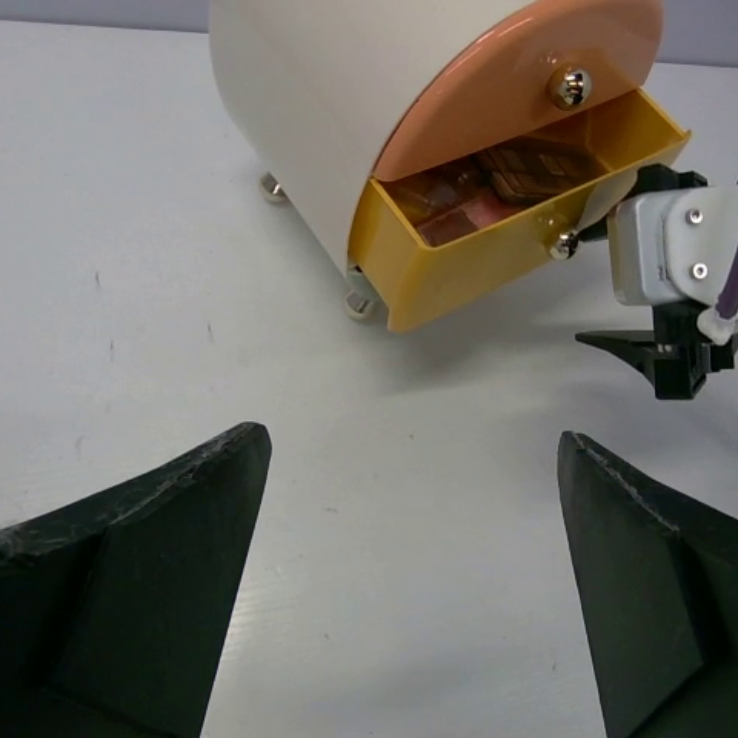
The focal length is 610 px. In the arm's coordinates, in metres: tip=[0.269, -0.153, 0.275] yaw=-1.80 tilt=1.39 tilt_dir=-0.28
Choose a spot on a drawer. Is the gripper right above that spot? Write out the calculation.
Drawer: pixel (422, 280)
Where the gripper would land: (305, 598)
Offset right in the image ≈ 0.030 m
Offset up in the image ≈ 0.136 m
Image right, in the arm's axes = (cos(yaw), sin(yaw)) = (cos(-1.80), sin(-1.80)) = (-0.227, -0.974)
Image up, in the arm's axes = (-sin(yaw), cos(yaw)) = (0.974, -0.227)
Move = offset right × image right + offset up × image up = 0.030 × (-0.227, -0.974) + 0.136 × (0.974, -0.227) = (0.126, -0.060) m
Target = tip + move = (0.269, -0.153) + (0.126, -0.060) = (0.395, -0.213) m
Distance to move = √(0.126² + (-0.060)²) = 0.140 m
Lined up (within 0.02 m)? 0.140 ≥ 0.02, so no
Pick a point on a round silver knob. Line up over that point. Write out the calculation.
Round silver knob: pixel (568, 91)
Where the gripper would land: (305, 598)
Offset right in the image ≈ 0.087 m
Offset up in the image ≈ 0.217 m
Image right, in the arm's axes = (cos(yaw), sin(yaw)) = (cos(-1.80), sin(-1.80)) = (-0.227, -0.974)
Image up, in the arm's axes = (-sin(yaw), cos(yaw)) = (0.974, -0.227)
Move = offset right × image right + offset up × image up = 0.087 × (-0.227, -0.974) + 0.217 × (0.974, -0.227) = (0.192, -0.134) m
Target = tip + move = (0.269, -0.153) + (0.192, -0.134) = (0.461, -0.287) m
Distance to move = √(0.192² + (-0.134)²) = 0.234 m
Lined up before the move (within 0.02 m)? 0.234 ≥ 0.02, so no
